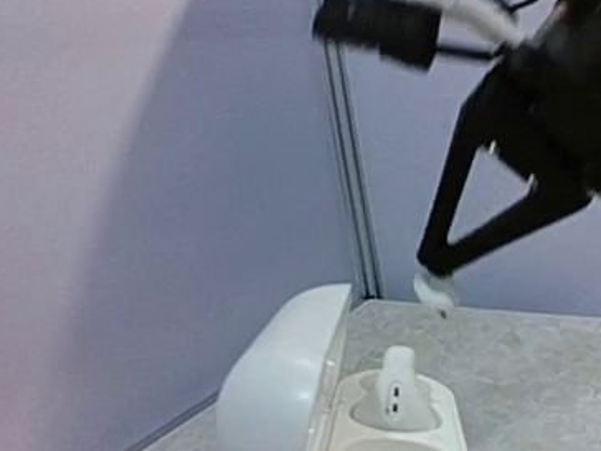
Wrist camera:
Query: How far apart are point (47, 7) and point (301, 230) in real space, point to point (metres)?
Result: 0.524
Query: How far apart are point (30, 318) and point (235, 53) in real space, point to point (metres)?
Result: 0.470
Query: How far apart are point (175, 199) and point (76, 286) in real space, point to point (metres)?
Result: 0.181
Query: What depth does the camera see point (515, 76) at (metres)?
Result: 0.189
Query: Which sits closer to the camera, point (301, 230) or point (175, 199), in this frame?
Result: point (175, 199)
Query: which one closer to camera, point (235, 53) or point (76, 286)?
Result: point (76, 286)
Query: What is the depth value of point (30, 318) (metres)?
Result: 0.582
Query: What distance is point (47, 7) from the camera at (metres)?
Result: 0.586
